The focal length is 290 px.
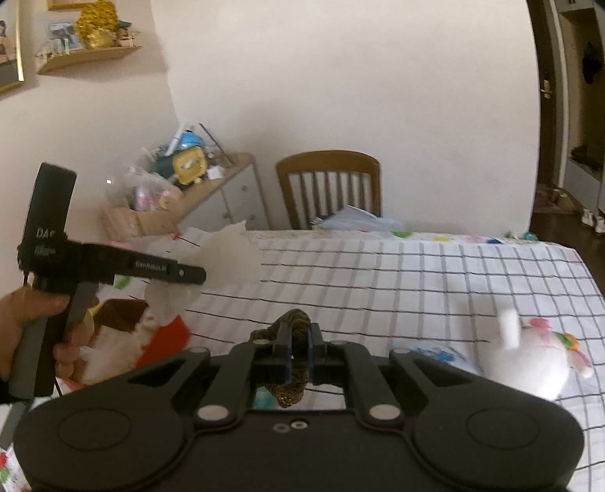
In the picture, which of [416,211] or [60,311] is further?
[416,211]

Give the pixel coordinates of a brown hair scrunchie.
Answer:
[295, 390]

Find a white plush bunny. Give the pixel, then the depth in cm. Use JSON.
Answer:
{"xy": [529, 358], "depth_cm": 19.3}

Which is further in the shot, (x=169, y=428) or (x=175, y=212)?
(x=175, y=212)

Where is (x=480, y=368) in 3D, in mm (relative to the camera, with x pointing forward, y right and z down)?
(275, 212, 142)

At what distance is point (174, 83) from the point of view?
3.726 ft

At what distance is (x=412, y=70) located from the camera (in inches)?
35.30

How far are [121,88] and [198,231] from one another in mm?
797

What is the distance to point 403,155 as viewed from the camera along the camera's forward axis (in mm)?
1093

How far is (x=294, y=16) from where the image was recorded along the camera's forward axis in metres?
0.881

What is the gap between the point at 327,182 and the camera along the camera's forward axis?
1.181 meters

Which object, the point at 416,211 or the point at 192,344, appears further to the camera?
the point at 416,211

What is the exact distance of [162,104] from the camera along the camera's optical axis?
1122mm

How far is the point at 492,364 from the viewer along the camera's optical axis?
0.752 feet

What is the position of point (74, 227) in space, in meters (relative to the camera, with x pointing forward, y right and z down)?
(0.752, -0.760, -0.073)

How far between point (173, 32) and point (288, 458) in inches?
60.17

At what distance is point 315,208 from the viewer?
126.0 cm

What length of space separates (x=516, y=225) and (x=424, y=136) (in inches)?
23.64

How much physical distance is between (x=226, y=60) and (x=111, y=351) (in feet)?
3.901
